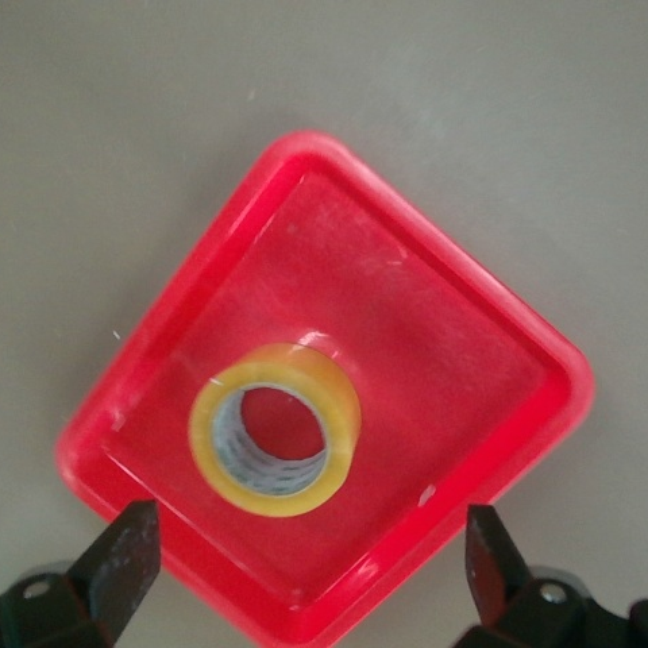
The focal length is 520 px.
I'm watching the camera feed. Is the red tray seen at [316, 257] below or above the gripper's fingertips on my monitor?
The red tray seen at [316, 257] appears above the gripper's fingertips in the image.

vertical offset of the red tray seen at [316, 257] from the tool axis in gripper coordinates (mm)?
It's 84 millimeters up.

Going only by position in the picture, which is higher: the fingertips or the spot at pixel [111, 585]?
In the picture, the fingertips appear higher than the spot at pixel [111, 585].

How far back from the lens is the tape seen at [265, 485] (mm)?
365 millimeters.

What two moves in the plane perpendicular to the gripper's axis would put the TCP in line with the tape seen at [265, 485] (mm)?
The gripper should go 48 millimeters left and 74 millimeters down.

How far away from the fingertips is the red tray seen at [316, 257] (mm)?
That's about 228 millimeters.

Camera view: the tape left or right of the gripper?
Left.

